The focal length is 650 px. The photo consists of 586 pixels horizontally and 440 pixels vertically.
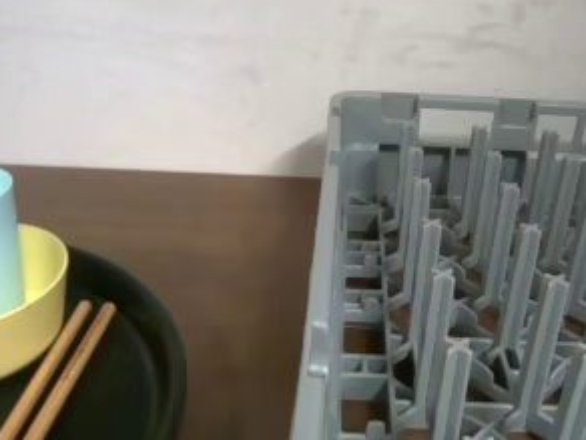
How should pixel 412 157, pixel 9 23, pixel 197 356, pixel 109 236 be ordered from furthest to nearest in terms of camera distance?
pixel 9 23 → pixel 109 236 → pixel 412 157 → pixel 197 356

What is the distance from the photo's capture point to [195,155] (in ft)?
2.110

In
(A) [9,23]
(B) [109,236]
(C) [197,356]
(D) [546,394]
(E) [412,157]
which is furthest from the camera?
(A) [9,23]

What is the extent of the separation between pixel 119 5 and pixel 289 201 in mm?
221

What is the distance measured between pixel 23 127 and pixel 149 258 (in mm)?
235

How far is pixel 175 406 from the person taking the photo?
319mm

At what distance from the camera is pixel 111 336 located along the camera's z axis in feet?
1.311

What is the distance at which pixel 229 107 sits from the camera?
0.617 metres

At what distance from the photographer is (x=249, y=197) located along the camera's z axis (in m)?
0.600

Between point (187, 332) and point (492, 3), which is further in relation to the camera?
point (492, 3)

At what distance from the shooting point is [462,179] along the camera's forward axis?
54.5 centimetres

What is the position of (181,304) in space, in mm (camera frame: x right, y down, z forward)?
(-74, 57, 445)

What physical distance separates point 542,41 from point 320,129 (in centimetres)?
21.5

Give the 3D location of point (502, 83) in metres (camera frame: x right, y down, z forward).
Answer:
(0.192, -0.124, 0.584)

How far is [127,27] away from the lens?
590 millimetres

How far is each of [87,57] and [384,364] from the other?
0.409 meters

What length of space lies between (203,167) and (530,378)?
416mm

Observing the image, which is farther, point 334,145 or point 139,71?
point 139,71

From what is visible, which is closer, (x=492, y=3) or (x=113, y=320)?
(x=113, y=320)

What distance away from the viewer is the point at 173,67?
1.982 feet

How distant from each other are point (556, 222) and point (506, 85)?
0.166 metres

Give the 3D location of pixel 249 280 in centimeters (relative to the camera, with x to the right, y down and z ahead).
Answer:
(-3.0, 4.4, 47.4)

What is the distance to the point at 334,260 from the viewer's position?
0.291 meters
